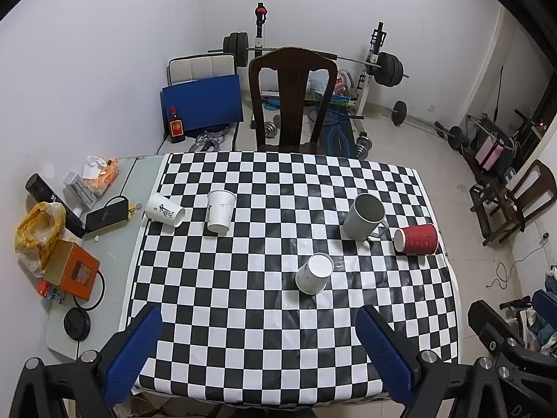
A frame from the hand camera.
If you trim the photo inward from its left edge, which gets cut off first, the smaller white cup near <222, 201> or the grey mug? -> the smaller white cup
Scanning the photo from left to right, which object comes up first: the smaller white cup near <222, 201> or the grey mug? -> the smaller white cup
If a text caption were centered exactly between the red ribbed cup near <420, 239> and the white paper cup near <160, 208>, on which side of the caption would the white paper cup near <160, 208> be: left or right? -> left
